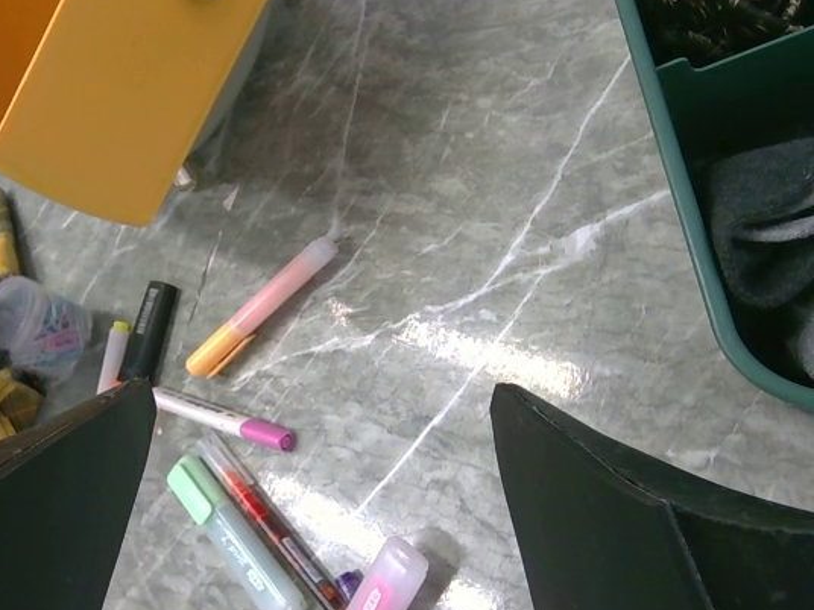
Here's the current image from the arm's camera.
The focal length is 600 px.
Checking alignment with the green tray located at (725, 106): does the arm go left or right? right
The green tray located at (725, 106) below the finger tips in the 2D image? no
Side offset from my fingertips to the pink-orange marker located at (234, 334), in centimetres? 5.8 left
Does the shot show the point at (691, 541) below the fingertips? yes
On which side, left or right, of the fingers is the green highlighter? left
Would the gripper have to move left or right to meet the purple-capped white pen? left
